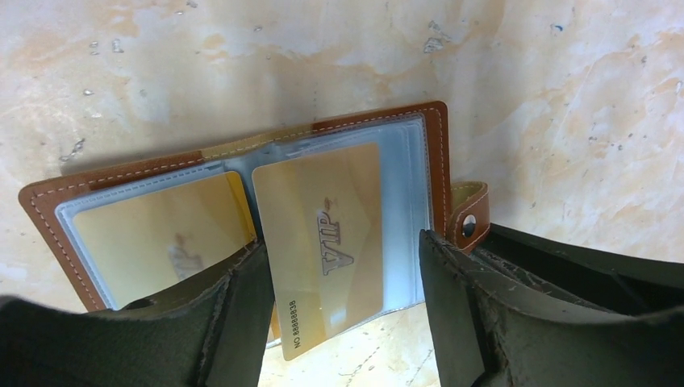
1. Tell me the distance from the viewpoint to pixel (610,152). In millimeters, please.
181mm
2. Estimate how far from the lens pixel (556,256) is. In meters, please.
0.134m
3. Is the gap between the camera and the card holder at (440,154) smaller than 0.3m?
yes
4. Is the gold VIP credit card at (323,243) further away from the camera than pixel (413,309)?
no
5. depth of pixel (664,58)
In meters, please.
0.166m
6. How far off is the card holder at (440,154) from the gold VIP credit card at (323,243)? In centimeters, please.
6.4cm
